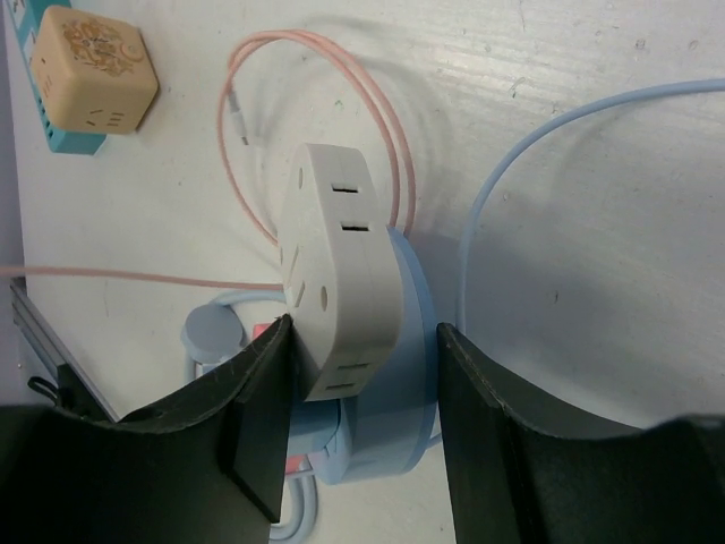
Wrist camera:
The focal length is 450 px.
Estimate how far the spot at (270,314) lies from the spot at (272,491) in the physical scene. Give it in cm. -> ~17.9 centimeters
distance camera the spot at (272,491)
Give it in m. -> ~0.103 meters
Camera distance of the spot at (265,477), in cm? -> ~9.6 centimeters
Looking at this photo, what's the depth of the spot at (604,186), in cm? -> ~14.8 centimeters
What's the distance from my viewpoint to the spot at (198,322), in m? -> ~0.281 meters
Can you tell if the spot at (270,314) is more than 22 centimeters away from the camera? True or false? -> true
